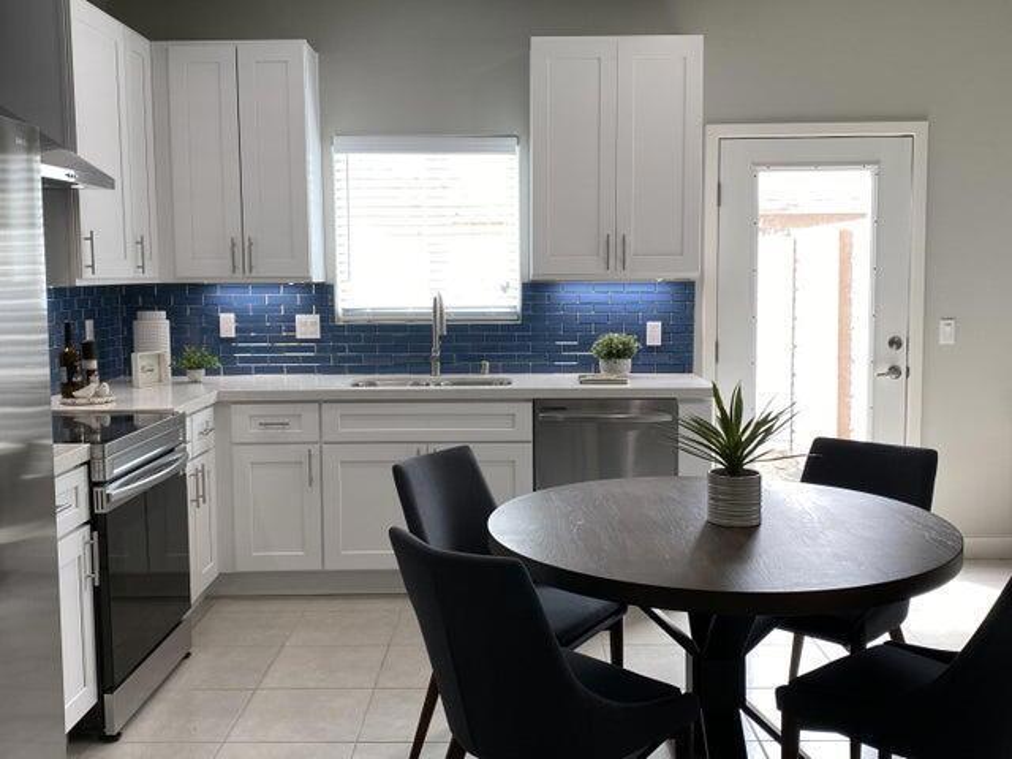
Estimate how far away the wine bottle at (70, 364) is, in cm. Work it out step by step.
Opposite edges: (69, 321), (69, 398)
True span ≈ 29.0 cm
Span in pixels = 398 - 321 = 77 px
Focal length ≈ 1040 px
Depth = focal length × true span / span in pixels = 1040 × 29.0 / 77 = 391.7 cm
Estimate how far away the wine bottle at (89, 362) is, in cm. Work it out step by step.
Opposite edges: (86, 339), (92, 383)
True span ≈ 16.8 cm
Span in pixels = √((92 - 86)² + (383 - 339)²) = 44 px
Depth = focal length × true span / span in pixels = 1040 × 16.8 / 44 = 397.1 cm
